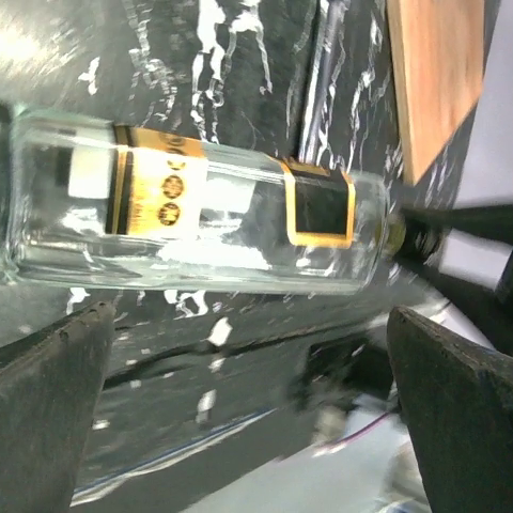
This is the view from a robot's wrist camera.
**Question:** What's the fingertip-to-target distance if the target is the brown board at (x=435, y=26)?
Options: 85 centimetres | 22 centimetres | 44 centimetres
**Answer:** 44 centimetres

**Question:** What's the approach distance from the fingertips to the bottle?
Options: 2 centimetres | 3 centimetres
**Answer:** 3 centimetres

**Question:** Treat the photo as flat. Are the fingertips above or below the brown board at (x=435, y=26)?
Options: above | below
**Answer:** below

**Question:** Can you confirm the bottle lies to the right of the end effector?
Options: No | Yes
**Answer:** No

